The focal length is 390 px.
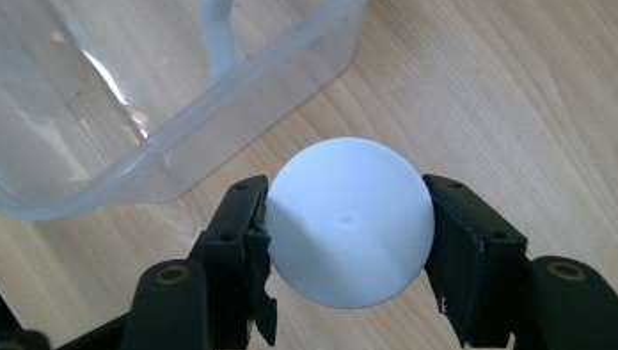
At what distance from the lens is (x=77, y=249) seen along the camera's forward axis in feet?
0.78

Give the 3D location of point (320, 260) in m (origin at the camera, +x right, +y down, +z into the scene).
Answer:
(0.002, 0.017, 0.078)

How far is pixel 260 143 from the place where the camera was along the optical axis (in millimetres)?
237

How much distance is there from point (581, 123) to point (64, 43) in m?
0.33

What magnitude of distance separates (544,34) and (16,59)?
334 millimetres

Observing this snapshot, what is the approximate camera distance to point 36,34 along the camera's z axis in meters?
0.25

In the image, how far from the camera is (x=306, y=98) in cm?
23.8

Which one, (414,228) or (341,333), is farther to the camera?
(341,333)

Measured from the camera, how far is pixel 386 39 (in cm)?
24.0

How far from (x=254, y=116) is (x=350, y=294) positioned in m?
0.18

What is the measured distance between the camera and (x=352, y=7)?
0.480ft

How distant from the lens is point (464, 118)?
0.23 metres

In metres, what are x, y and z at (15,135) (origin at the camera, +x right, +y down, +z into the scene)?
(-0.186, -0.025, 0.245)

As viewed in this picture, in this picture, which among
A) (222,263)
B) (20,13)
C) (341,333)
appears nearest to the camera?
(222,263)

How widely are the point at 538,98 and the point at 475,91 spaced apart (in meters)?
0.04

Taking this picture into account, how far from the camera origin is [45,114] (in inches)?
9.62

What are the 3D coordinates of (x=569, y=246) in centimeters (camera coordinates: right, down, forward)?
(15.5, 4.2, 22.6)

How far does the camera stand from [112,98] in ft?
0.80

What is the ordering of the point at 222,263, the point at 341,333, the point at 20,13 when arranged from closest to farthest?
the point at 222,263 → the point at 341,333 → the point at 20,13

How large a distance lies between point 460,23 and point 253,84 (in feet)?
0.53

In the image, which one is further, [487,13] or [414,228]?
[487,13]

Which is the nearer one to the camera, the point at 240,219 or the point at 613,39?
the point at 240,219

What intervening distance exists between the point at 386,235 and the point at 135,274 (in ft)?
0.67
